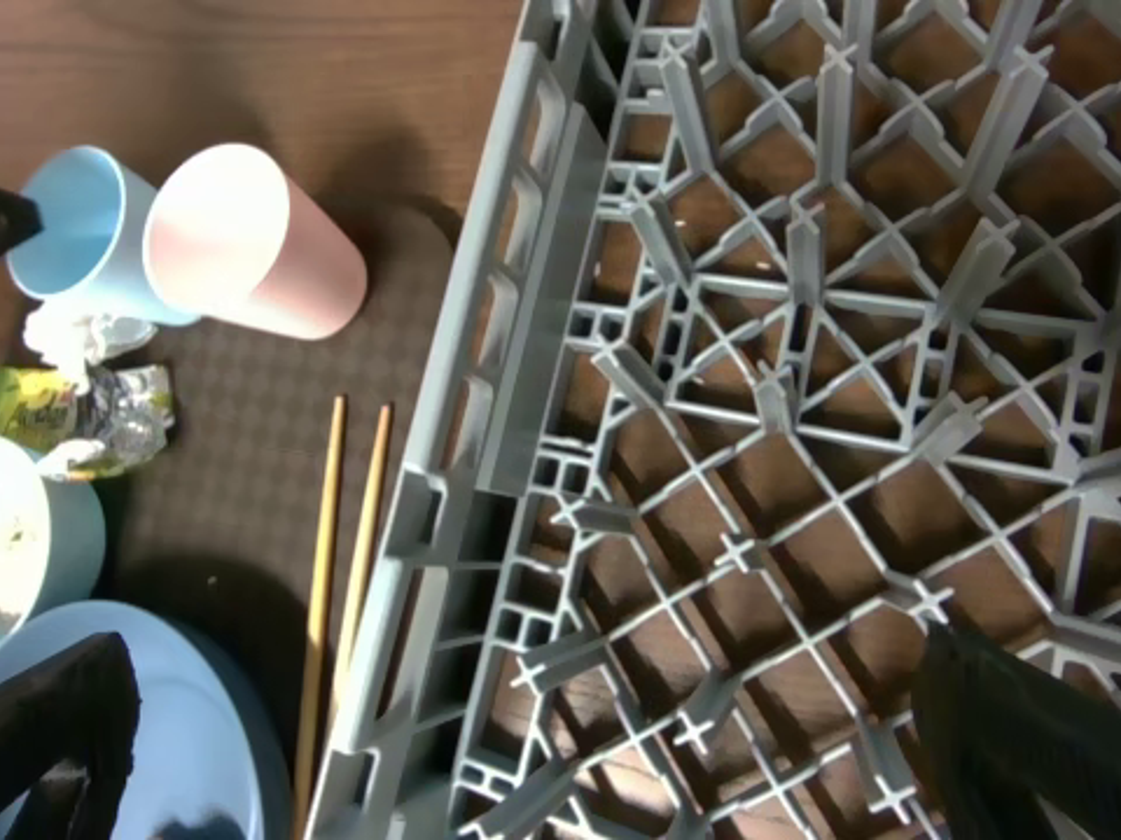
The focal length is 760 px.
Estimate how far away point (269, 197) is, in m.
0.344
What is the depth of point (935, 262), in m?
0.292
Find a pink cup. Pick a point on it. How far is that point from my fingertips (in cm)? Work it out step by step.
Where the fingertips would meet: pixel (528, 694), depth ≈ 9.5 cm
Pink cup: pixel (213, 232), depth ≈ 35.7 cm
Forward = object depth − fingertip depth = 35.7 − 9.5 = 26.2 cm
Right of the fingertips ≈ -14.9 cm
Down from the fingertips ≈ -12.2 cm
Total distance = √(forward² + right² + down²) = √(26.2² + (-14.9)² + (-12.2)²) = 32.5 cm
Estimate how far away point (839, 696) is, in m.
0.284
